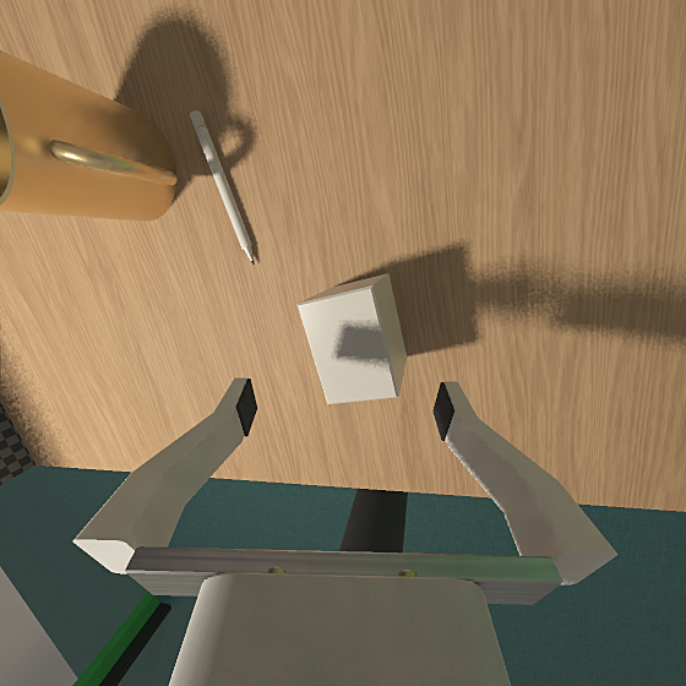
Input: By how much should the gripper move forward to bring its tips level with the mug in cm? Write numbers in words.
Output: twelve centimetres
Input: Would a move to the left bring the gripper in line with the pen? (yes/no)
Output: yes
Input: depth from camera for the block
[cm] Write numbers in words.
Output: seventeen centimetres
Input: whats the distance to point [129, 295] from the gripper fingers
[cm] Write numbers in words.
Output: twenty-eight centimetres
Input: what's the side-to-side gap from the fingers to the mug
[cm] Write numbers in words.
Output: left: sixteen centimetres
Input: how far point [44, 199] from gripper fingers
[cm] Write numbers in words.
Output: twenty-one centimetres
Input: left or right of the gripper, point [425, 359]?
Output: right
